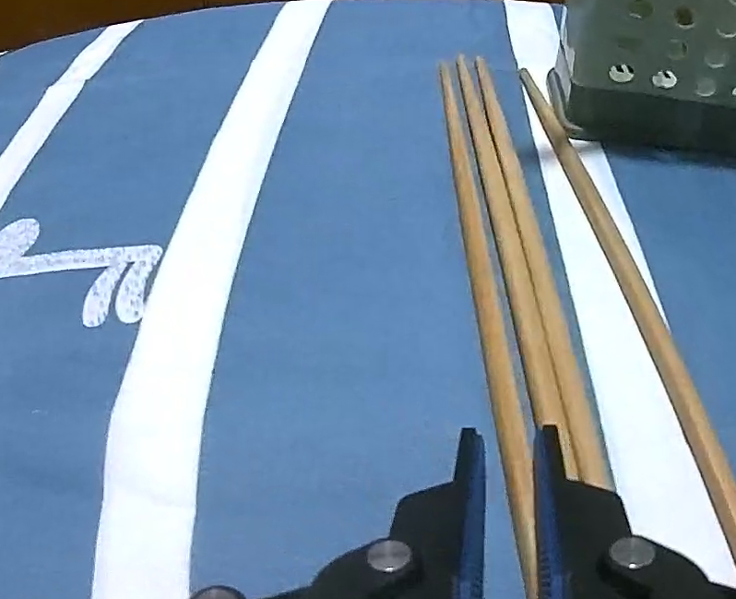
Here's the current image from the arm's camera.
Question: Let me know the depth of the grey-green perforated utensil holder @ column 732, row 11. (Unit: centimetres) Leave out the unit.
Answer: 15.6

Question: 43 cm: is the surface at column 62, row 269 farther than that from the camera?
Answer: no

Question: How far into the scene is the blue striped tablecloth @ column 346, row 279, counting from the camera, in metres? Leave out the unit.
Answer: 0.174

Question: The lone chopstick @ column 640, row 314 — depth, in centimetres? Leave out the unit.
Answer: 15.3

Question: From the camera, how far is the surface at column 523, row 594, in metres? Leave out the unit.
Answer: 0.110

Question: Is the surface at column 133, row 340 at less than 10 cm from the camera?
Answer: no

